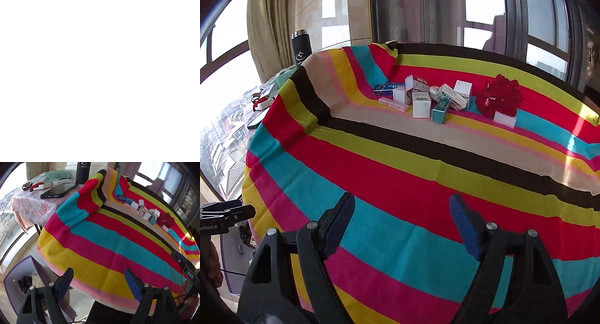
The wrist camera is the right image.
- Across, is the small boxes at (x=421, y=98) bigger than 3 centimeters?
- Yes.
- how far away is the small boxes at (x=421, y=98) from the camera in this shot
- Maybe 0.324 meters.
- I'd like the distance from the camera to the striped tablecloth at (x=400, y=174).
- 0.218 meters or so.
